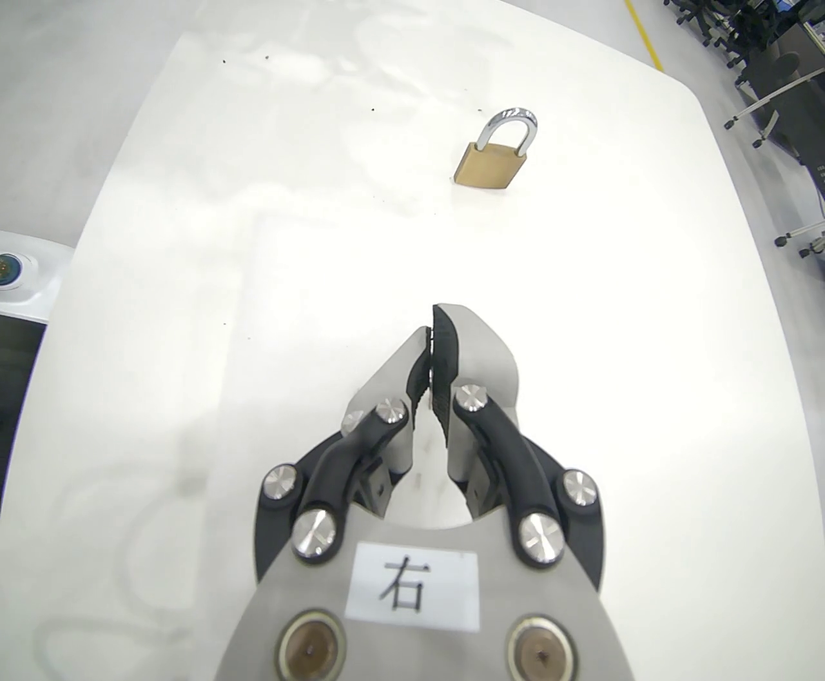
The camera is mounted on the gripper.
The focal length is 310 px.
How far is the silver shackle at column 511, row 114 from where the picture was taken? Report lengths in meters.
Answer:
Looks like 0.189 m.
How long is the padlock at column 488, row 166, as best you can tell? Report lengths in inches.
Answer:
2.3 in, roughly.
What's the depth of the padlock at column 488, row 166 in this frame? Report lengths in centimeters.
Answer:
Estimated at 22.2 cm.
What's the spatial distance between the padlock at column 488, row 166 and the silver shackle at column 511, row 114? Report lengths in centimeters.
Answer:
Roughly 3.8 cm.
